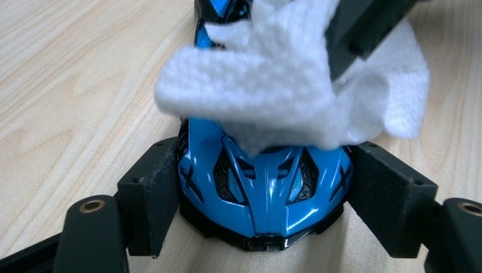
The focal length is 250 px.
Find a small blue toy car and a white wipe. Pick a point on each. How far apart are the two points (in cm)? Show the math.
Small blue toy car: at (262, 200), depth ≈ 7.4 cm
White wipe: at (256, 87), depth ≈ 6.1 cm
Offset in the image plane ≈ 3.2 cm
Depth offset = 7.4 − 6.1 = 1.3 cm
Total distance = √(offset in the image plane² + depth offset²) = √(3.2² + 1.3²) = 3.5 cm
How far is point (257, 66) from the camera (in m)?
0.062
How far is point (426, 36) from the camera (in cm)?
16.2
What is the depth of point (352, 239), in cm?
9.9
